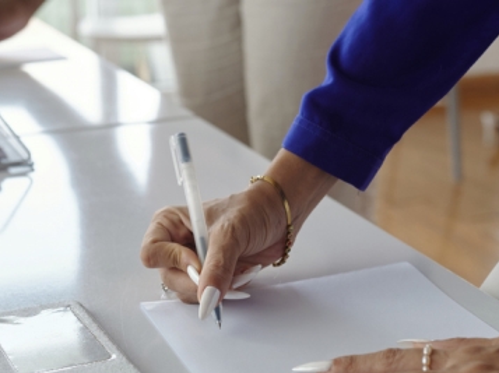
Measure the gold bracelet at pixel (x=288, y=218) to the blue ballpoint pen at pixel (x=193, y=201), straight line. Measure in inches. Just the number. 4.3
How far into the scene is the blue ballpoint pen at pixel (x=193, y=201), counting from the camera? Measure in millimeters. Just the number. 993
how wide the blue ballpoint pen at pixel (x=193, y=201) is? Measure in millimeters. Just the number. 9
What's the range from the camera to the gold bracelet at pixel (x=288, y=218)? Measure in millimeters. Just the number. 1074
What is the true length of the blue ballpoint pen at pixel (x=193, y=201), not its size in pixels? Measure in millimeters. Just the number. 128
